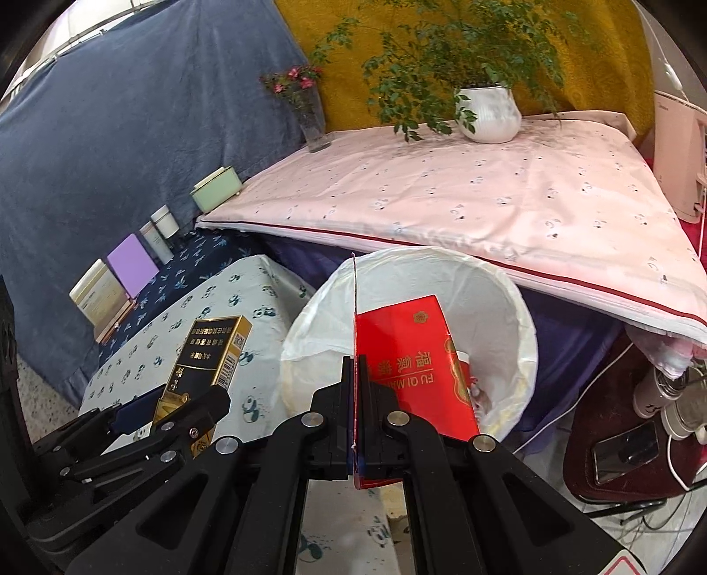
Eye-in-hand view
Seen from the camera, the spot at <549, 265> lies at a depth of 9 in.
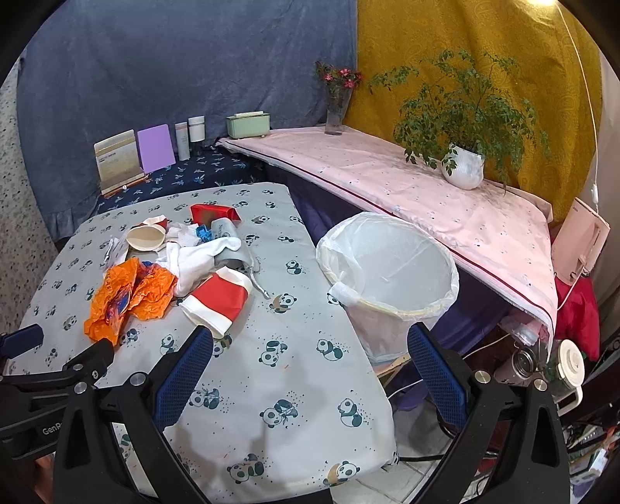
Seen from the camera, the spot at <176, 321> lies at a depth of 11 in.
